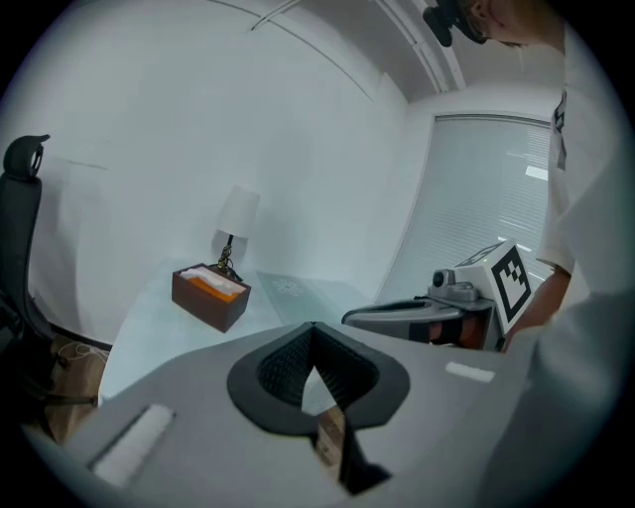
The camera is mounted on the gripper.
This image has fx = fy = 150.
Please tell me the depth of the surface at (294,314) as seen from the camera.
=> 54.7 cm
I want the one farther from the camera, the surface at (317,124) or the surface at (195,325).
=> the surface at (317,124)
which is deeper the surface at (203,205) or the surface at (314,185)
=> the surface at (314,185)
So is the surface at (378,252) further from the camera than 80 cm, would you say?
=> yes
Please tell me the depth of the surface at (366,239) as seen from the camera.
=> 113.0 cm
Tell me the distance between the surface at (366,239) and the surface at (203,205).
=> 105.6 cm
